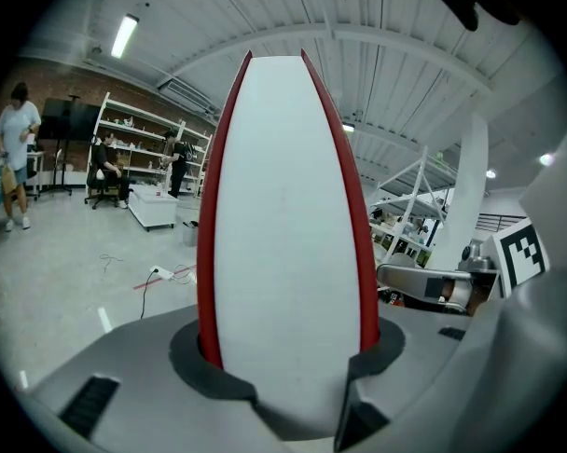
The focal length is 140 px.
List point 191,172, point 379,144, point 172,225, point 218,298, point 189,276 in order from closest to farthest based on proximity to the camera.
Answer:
point 218,298 → point 189,276 → point 172,225 → point 379,144 → point 191,172

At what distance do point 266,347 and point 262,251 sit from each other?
0.041 metres

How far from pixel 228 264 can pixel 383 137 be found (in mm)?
3343

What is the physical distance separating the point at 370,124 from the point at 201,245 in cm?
337.9

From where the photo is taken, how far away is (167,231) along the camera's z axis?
1.675 m

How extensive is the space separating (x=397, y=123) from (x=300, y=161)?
10.500ft

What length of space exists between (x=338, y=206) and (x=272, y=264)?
37mm

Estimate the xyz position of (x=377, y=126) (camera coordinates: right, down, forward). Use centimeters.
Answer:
(182.5, -197.9, 209.1)

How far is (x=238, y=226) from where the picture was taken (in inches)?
2.26

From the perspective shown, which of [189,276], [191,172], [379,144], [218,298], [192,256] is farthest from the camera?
[191,172]

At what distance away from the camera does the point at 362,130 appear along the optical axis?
2.212m

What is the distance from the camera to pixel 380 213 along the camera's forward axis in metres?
4.300

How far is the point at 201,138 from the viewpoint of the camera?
3519 millimetres

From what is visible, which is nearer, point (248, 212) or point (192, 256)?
point (248, 212)

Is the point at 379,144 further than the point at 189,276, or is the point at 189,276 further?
the point at 379,144

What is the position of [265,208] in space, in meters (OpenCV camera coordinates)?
(-0.008, -0.008, 0.058)

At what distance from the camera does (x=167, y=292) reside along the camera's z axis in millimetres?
878

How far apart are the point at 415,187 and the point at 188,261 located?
248.6 cm

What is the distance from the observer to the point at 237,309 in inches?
1.98

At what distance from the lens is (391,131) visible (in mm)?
2033

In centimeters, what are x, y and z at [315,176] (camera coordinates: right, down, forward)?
(1.4, -2.3, 6.0)

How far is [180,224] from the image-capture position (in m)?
2.017

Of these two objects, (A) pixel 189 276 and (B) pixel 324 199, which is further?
(A) pixel 189 276
